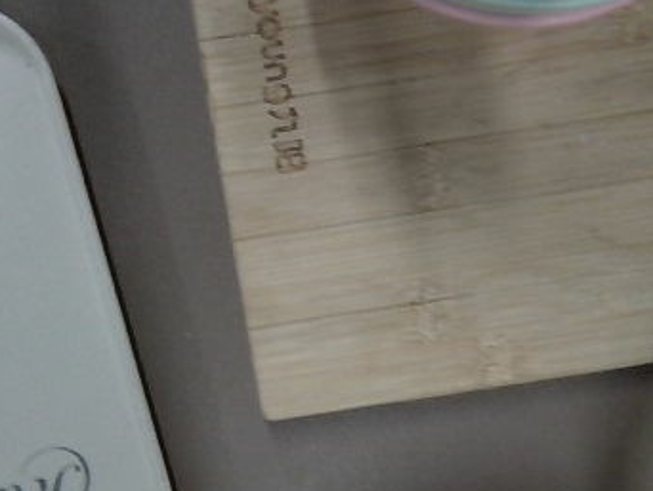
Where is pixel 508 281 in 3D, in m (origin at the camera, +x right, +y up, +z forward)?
(0.062, -0.013, 0.305)

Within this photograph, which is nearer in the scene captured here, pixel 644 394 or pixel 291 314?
pixel 291 314

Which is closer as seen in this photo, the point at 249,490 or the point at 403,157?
the point at 403,157

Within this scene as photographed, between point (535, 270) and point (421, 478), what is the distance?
0.287ft

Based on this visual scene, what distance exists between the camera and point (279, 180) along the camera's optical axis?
0.30 m

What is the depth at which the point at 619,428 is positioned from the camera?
0.33 m

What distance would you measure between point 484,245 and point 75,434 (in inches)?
6.35

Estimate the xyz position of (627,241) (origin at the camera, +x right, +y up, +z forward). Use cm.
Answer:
(10.3, 0.1, 30.6)

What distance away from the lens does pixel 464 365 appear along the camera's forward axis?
1.004 ft

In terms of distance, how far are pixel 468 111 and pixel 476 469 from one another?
5.10 inches

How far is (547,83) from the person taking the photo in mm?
301

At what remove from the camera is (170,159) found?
0.31m

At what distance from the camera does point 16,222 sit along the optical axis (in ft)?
1.02

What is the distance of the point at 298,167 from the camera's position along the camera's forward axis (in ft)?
0.98

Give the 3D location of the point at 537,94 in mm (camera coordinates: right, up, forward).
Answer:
(71, 50, 301)

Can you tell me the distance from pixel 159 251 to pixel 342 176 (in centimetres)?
7.2

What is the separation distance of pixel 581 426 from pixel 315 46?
0.17 metres

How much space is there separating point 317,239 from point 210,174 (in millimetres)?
47

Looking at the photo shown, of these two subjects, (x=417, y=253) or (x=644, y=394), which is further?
(x=644, y=394)

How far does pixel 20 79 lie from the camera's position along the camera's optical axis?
1.015ft

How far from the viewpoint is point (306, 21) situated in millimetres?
296
